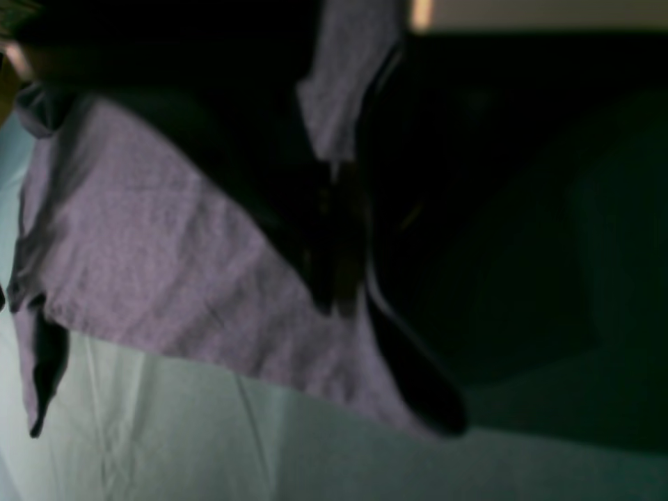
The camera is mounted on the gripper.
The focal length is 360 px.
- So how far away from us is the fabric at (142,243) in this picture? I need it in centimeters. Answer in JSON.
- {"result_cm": 26.6}
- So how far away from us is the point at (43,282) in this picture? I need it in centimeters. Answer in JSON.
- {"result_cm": 40.1}
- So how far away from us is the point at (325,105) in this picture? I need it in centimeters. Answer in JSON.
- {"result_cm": 14.8}
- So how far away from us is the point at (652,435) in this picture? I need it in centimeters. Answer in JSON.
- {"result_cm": 7.2}
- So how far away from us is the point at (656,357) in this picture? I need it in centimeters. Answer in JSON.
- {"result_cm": 7.3}
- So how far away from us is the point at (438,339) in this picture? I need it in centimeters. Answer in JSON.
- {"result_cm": 10.3}
